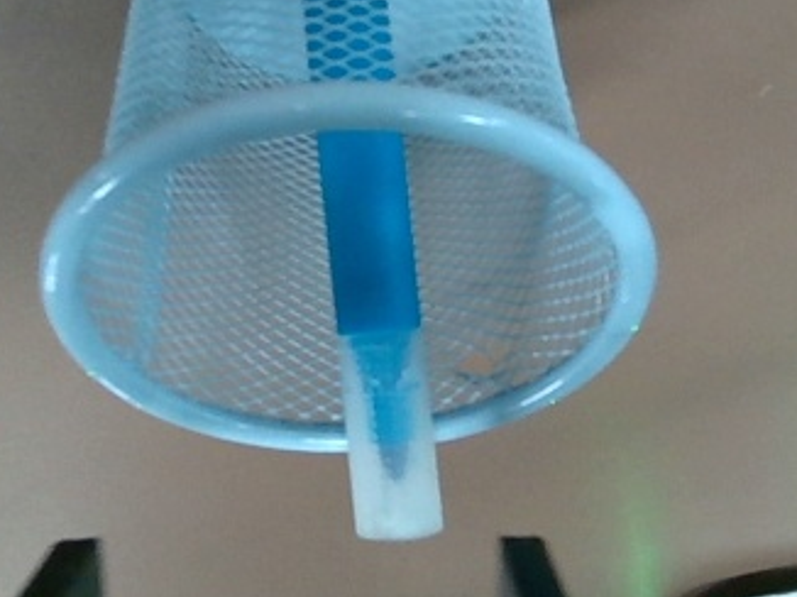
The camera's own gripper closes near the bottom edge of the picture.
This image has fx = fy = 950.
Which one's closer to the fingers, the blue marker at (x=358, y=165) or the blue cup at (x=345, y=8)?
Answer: The blue marker.
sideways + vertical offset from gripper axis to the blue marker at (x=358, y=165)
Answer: Right: 1.0 cm, up: 7.0 cm.
